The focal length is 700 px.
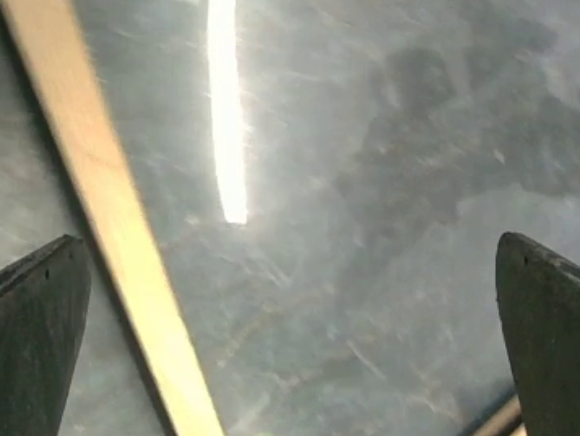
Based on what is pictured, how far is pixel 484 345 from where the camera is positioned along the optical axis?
389 millimetres

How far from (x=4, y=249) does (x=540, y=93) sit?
25.9 centimetres

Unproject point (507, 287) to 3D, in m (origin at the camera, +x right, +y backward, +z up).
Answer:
(0.044, -0.141, -0.014)

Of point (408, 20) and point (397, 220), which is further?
point (397, 220)

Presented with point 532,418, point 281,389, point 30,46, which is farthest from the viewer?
point 281,389

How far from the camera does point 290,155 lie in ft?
0.863

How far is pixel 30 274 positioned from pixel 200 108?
123 millimetres

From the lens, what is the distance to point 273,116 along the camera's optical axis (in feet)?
0.826

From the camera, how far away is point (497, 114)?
13.03 inches

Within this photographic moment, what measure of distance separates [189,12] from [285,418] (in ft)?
0.590

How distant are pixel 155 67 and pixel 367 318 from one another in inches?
6.26

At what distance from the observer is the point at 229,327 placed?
0.274 meters

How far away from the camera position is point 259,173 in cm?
25.7

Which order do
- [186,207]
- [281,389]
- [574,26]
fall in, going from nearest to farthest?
[186,207]
[281,389]
[574,26]

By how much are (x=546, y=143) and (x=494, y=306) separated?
3.61 inches

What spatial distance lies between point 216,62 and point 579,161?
0.244 metres

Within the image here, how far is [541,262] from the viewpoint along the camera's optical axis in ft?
0.403

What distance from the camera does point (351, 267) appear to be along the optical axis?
0.304 meters

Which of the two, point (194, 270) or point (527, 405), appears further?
point (194, 270)

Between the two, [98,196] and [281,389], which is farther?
[281,389]

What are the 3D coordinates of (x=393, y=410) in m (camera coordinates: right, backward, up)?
(0.052, -0.358, -0.096)

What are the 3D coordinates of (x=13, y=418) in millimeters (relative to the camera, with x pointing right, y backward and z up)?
(-43, -113, -31)

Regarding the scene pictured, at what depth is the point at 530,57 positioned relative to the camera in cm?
33.2
